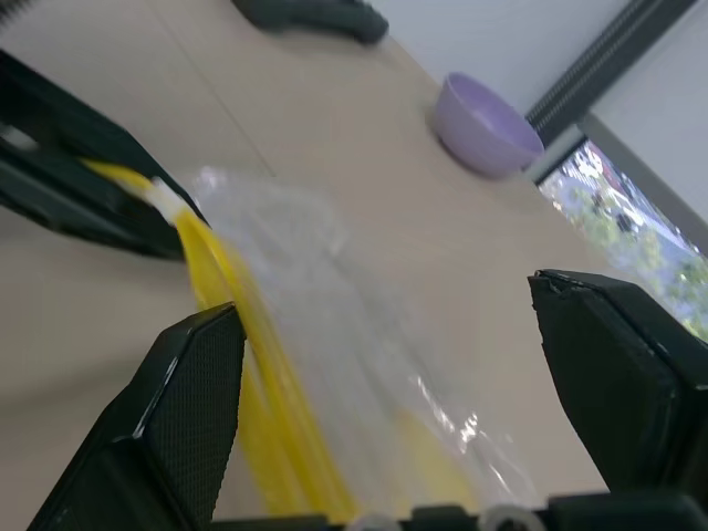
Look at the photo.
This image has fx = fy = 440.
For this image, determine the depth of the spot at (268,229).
around 24.5 centimetres
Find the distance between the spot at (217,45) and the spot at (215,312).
around 33.0 centimetres
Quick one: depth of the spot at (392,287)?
around 26.9 centimetres
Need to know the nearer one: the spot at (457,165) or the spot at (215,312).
the spot at (215,312)
